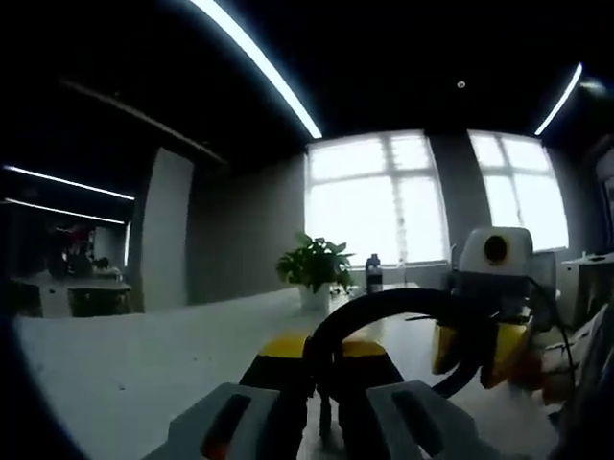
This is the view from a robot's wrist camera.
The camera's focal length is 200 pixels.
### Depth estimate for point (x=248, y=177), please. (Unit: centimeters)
291.6

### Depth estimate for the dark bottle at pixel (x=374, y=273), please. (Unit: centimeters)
83.9

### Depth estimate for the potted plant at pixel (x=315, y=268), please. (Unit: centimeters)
89.0

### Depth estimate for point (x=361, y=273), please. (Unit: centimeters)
227.0

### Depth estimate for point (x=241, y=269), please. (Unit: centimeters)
277.8

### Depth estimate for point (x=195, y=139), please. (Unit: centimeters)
217.0

